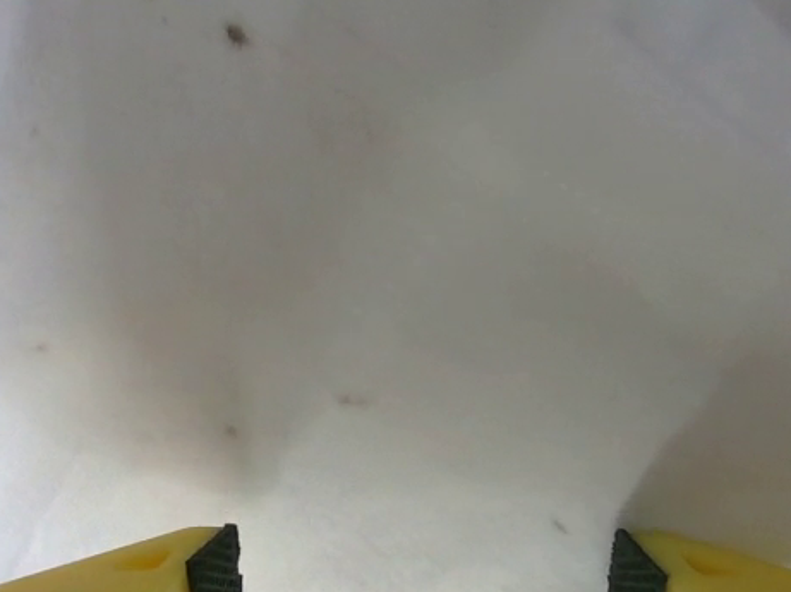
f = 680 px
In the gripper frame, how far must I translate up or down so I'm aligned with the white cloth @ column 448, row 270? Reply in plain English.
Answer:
Viewed through the wrist-mounted camera, the white cloth @ column 448, row 270 is displaced vertically from the gripper's boresight by 0.040 meters up.
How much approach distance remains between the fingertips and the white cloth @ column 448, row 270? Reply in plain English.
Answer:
The axial distance from the jaws to the white cloth @ column 448, row 270 is 0.008 meters.
